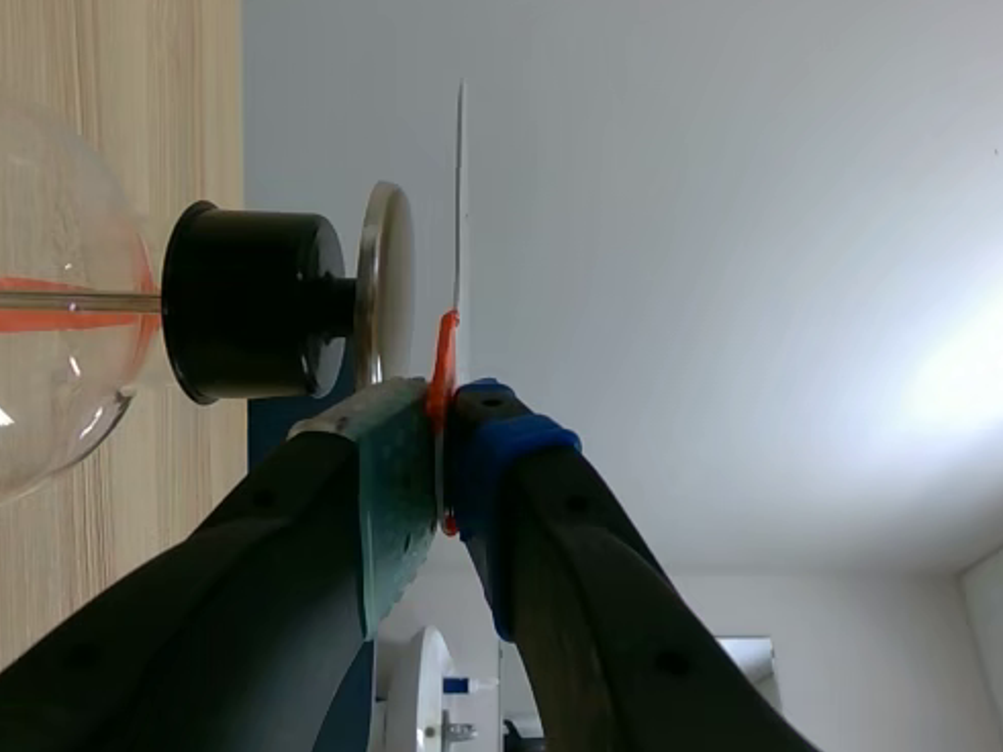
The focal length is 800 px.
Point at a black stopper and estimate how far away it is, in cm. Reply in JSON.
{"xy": [256, 289], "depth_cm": 14.3}
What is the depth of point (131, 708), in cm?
5.9
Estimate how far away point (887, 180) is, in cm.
130.4
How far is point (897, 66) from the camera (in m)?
1.129
